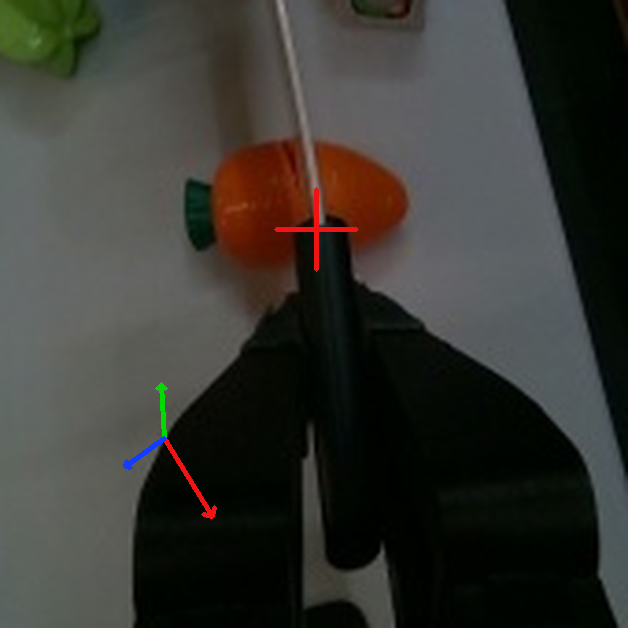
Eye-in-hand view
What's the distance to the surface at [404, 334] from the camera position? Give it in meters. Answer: about 0.111 metres
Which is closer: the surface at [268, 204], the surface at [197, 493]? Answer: the surface at [197, 493]
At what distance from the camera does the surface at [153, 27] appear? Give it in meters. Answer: about 0.269 metres
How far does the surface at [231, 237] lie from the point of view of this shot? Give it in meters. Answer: about 0.209 metres
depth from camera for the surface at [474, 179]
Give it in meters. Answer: about 0.234 metres
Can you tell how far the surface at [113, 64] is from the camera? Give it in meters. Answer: about 0.269 metres
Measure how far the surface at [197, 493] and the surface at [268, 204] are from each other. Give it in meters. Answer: about 0.139 metres
